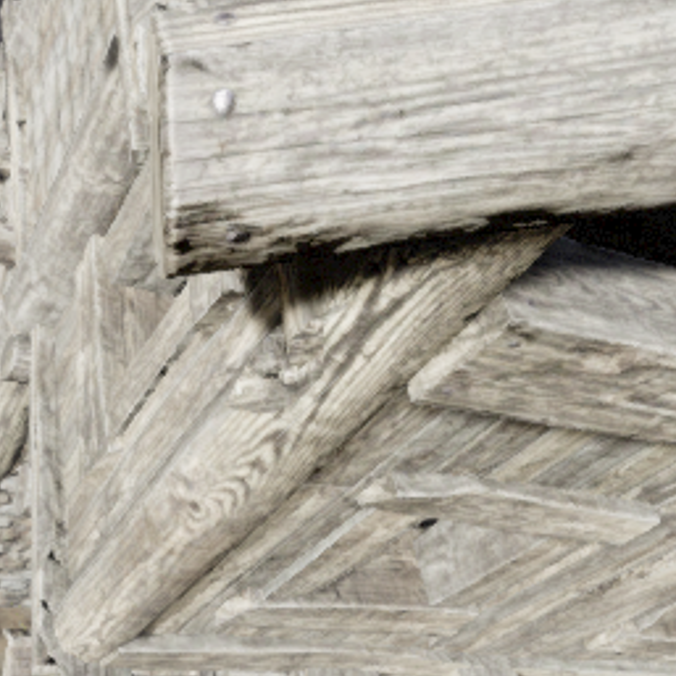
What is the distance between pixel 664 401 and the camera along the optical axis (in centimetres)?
287

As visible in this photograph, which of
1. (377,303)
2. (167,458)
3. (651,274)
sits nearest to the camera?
(377,303)

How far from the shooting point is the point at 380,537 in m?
3.42

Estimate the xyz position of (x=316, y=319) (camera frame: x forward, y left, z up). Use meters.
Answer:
(2.41, 0.07, 0.04)

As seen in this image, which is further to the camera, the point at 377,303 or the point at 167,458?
the point at 167,458

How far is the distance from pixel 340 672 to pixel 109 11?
4.04 metres

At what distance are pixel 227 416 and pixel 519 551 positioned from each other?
5.72ft

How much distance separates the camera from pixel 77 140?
174 inches

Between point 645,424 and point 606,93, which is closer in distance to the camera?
point 606,93

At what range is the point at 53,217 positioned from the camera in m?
4.69

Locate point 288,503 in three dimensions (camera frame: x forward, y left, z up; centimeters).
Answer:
(311, 20, -63)

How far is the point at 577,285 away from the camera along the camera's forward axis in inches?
102

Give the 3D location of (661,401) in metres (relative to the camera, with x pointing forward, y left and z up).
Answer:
(2.86, -1.00, -0.22)

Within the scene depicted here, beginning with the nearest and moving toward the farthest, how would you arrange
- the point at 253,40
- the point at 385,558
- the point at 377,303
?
the point at 253,40
the point at 377,303
the point at 385,558

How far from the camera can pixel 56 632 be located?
395cm

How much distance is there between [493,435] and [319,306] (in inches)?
37.0

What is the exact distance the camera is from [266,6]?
188 cm

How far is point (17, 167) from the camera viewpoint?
5.92 metres

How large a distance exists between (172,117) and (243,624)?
287cm

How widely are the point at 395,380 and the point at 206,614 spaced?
6.66 feet

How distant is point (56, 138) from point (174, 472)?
325cm

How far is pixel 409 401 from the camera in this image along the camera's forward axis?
270cm
